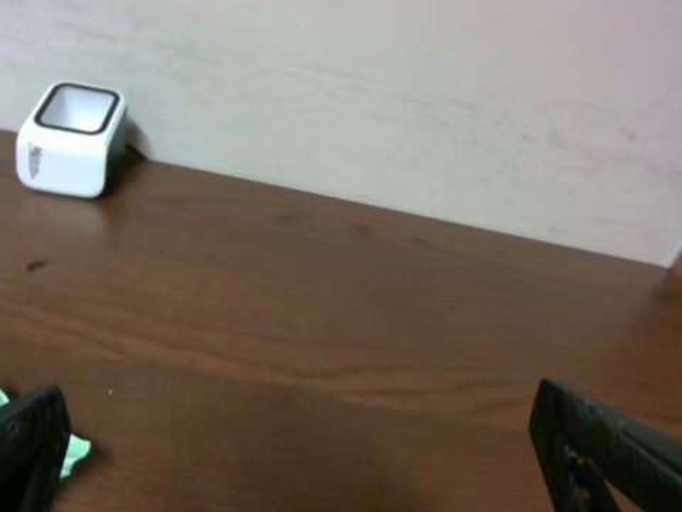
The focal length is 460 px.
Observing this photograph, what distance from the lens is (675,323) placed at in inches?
22.04

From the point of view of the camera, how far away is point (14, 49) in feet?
1.660

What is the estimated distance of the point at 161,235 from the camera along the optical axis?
0.440 metres

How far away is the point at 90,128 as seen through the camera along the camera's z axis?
0.458 meters

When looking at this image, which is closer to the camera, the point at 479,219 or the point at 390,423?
the point at 390,423

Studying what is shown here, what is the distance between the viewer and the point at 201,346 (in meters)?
0.329

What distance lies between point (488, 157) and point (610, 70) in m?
0.158

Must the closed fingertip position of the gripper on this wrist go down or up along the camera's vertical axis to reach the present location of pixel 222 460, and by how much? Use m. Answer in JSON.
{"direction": "down", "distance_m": 0.083}

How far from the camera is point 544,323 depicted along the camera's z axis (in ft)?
1.587

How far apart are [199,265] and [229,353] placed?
0.116 m

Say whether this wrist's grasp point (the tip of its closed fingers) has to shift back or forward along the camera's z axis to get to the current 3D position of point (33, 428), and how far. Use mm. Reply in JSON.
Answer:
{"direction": "back", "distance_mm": 18}

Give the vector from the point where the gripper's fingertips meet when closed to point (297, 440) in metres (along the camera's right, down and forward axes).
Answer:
(-0.017, 0.080, 0.191)

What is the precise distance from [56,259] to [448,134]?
1.512 ft

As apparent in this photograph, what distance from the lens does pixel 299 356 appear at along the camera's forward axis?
348 mm

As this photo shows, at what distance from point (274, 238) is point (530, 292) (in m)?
0.288

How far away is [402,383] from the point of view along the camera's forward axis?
0.353 metres

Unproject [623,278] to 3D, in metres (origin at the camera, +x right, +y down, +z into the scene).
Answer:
(0.362, 0.028, 0.634)

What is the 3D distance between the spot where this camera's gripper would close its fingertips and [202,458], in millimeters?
193

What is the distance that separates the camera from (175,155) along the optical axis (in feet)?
1.917

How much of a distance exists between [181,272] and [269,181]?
0.246 metres

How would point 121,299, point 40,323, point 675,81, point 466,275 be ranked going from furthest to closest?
point 675,81 > point 466,275 > point 121,299 > point 40,323

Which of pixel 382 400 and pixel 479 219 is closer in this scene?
pixel 382 400

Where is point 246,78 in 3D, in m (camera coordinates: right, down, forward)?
(-0.114, -0.212, 0.541)

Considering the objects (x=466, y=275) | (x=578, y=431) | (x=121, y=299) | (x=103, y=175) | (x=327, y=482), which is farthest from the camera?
(x=466, y=275)

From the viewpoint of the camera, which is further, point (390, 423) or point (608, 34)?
point (608, 34)

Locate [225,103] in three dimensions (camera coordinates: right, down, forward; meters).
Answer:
(-0.143, -0.188, 0.554)

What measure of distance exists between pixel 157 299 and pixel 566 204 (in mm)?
540
